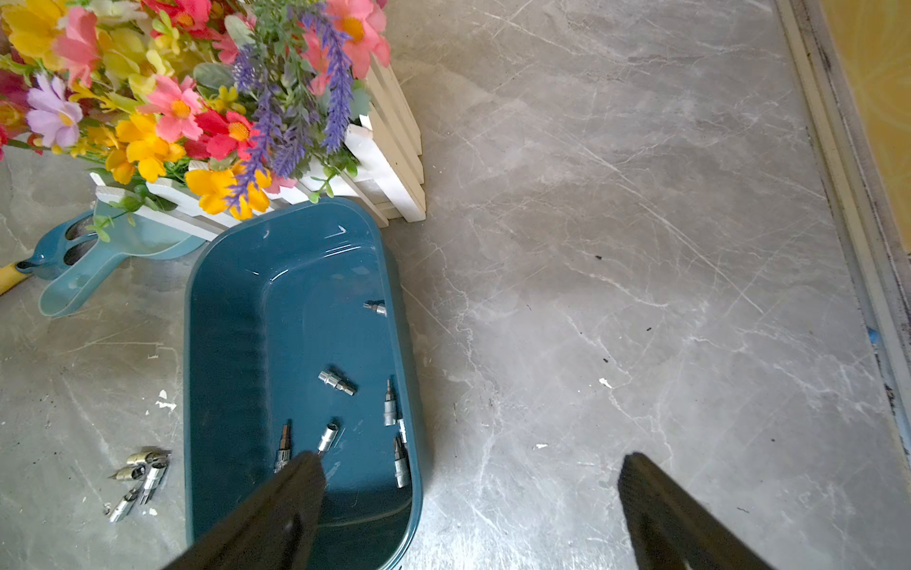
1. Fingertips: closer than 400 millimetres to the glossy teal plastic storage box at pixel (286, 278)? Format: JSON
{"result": true}
